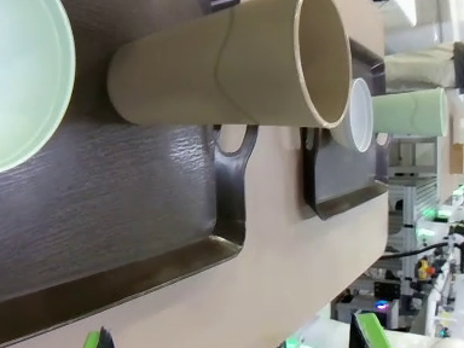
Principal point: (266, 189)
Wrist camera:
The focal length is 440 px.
Along the camera axes (x forward, y right, z up), how far is the cup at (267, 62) from the camera in each direction? Give signed values in millimeters.
(225, 0, 67)
